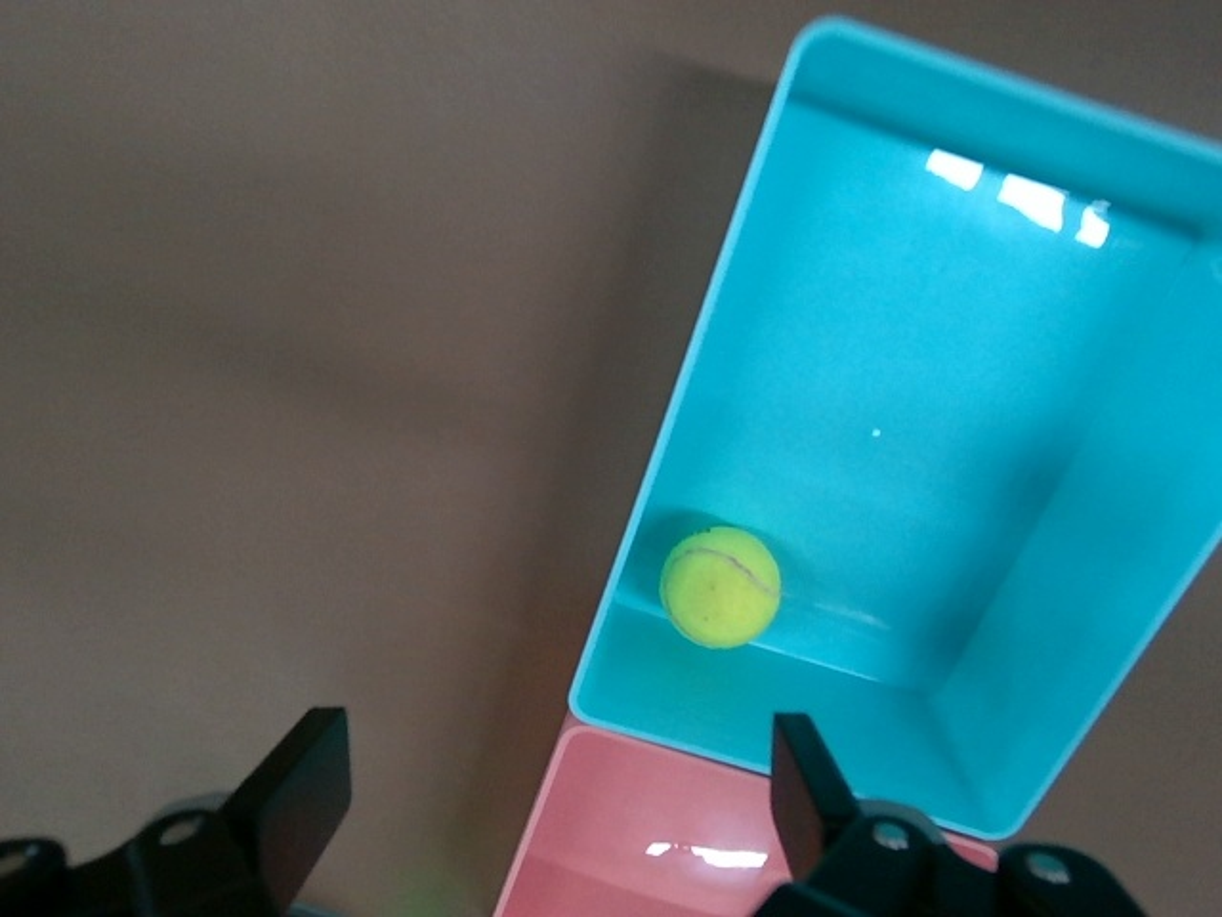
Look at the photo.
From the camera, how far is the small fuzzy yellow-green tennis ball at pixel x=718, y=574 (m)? about 0.369 m
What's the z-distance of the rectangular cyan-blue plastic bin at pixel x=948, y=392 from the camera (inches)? about 15.0 in
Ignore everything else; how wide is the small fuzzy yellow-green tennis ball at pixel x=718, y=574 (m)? about 0.061 m
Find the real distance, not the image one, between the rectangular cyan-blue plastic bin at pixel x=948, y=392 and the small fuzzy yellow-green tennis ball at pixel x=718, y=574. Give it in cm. about 15.2 cm
